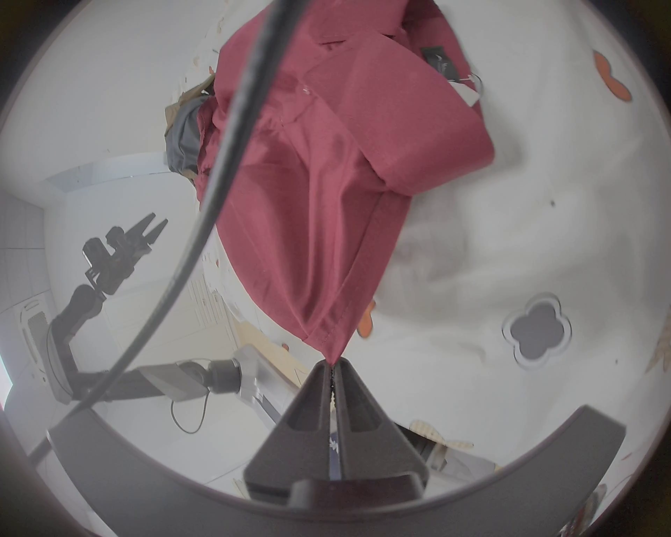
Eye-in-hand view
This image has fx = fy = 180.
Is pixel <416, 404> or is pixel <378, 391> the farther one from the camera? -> Pixel <378, 391>.
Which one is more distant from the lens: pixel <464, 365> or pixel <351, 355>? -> Pixel <351, 355>.
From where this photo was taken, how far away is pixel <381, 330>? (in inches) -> Around 5.9 in.
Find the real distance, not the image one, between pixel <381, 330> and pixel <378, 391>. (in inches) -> Around 3.9 in.
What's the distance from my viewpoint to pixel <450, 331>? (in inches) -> Around 4.5 in.
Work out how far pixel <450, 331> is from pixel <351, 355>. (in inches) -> Around 4.9 in.
